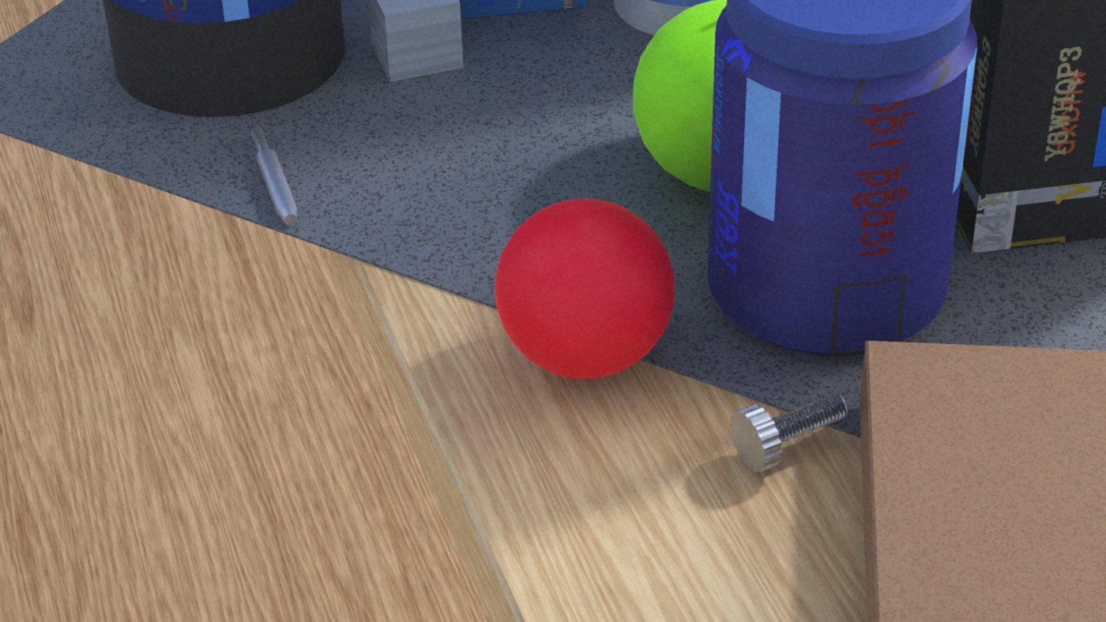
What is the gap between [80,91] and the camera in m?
0.80

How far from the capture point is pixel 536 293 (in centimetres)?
63.6

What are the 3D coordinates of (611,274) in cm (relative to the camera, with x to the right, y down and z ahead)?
(1.7, -1.1, 63.3)

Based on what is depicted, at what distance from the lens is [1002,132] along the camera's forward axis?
2.246ft

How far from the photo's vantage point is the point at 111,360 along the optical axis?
215.2 cm

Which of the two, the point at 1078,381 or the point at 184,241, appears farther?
the point at 184,241

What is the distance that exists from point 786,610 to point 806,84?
0.15 meters

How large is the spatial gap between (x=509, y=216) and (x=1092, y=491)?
23.5 centimetres

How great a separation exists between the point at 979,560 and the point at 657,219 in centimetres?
20.7

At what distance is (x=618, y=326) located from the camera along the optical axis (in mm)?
636

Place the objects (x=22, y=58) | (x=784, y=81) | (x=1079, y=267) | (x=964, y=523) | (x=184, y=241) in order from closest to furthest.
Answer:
1. (x=964, y=523)
2. (x=784, y=81)
3. (x=1079, y=267)
4. (x=22, y=58)
5. (x=184, y=241)

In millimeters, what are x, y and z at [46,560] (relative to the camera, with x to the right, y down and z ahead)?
(-456, 224, 1933)

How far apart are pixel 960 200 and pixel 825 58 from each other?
13.3cm

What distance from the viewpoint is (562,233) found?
638 millimetres

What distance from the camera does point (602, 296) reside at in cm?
63.2

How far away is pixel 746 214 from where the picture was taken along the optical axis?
0.65 metres

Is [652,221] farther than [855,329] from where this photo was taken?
Yes
